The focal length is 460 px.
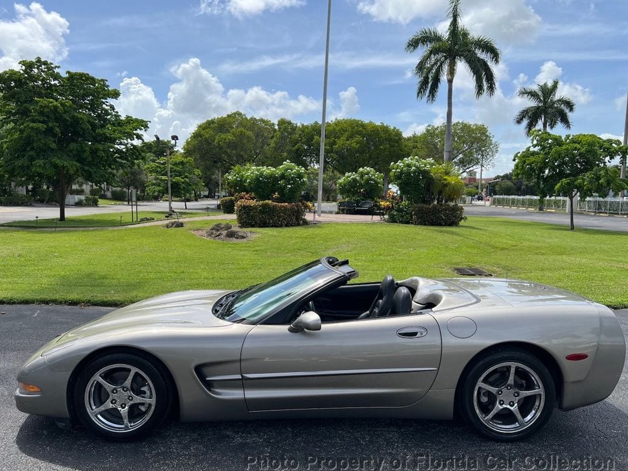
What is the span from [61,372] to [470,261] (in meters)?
10.5

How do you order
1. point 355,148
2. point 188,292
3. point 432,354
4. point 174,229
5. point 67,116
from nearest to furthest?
point 432,354 < point 188,292 < point 174,229 < point 67,116 < point 355,148

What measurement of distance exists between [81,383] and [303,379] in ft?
4.82

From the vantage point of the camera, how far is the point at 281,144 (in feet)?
183

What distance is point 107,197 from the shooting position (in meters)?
71.0

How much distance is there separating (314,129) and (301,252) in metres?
44.3

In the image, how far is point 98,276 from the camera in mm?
9249

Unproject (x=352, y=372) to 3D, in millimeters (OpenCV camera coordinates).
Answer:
(256, 904, 3015)

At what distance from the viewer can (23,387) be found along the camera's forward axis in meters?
3.08

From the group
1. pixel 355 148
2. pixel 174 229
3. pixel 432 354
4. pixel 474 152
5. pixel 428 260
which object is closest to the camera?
pixel 432 354

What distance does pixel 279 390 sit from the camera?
302 cm

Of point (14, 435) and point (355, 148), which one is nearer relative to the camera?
point (14, 435)

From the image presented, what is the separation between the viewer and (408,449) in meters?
3.01

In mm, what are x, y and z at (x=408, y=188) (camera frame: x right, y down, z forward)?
(4018, -1980, 19431)

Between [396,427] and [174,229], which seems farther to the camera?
[174,229]

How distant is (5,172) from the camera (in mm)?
22717

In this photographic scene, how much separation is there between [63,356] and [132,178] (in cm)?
6555

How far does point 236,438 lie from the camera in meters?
3.14

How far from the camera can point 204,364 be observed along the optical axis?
3.03m

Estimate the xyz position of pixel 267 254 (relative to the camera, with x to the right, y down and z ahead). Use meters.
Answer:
(-1.29, 0.53, 12.85)

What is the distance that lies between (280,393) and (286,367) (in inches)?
7.0

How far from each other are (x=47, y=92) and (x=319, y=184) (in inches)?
585
